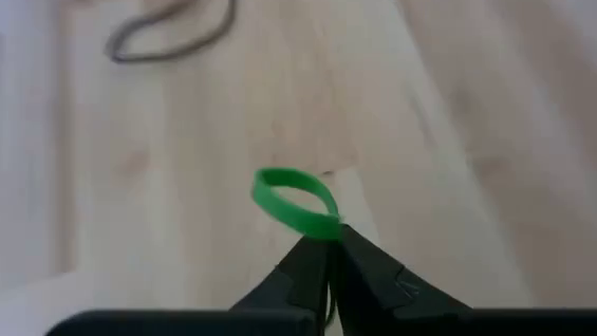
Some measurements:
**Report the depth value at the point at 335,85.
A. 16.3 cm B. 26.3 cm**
A

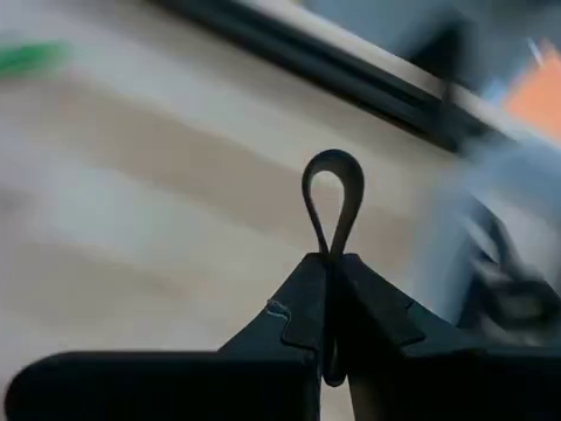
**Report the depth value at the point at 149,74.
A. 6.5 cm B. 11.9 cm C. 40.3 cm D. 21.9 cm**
D

